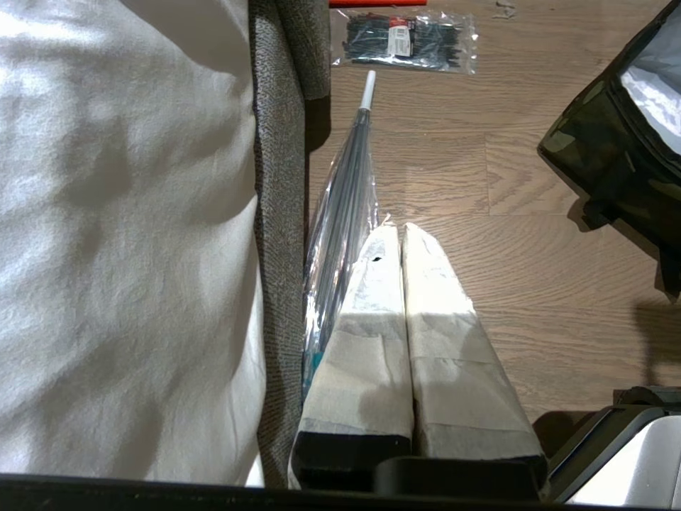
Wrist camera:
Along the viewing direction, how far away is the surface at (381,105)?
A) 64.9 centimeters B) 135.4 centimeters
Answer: A
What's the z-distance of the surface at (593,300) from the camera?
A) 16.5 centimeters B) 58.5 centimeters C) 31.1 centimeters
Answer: B
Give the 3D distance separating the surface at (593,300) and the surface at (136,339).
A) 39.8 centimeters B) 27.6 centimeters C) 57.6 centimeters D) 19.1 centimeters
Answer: C
